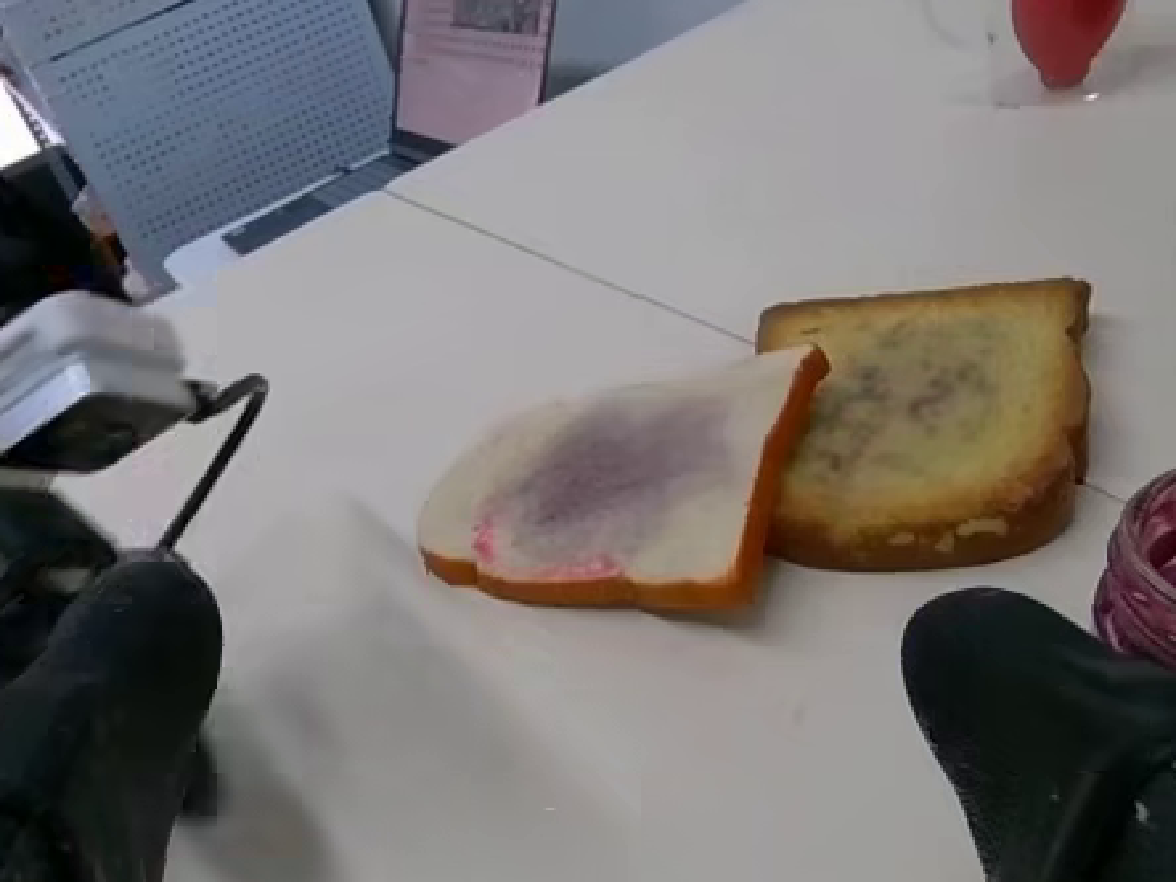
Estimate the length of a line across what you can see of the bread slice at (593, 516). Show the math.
Actual size ~ 12.7 cm
Opposite edges: (424, 555), (780, 474)
Apparent size = sqrt((780 - 424)**2 + (555 - 474)**2) = 365 px
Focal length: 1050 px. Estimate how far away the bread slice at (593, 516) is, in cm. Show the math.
Depth = focal length * actual size / apparent size = 1050 * 12.7 / 365 = 36.5 cm
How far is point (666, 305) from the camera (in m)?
0.469
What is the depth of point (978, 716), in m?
0.088
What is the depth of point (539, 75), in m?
0.970
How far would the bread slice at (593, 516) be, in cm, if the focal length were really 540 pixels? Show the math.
Depth = focal length * actual size / apparent size = 540 * 12.7 / 365 = 18.8 cm
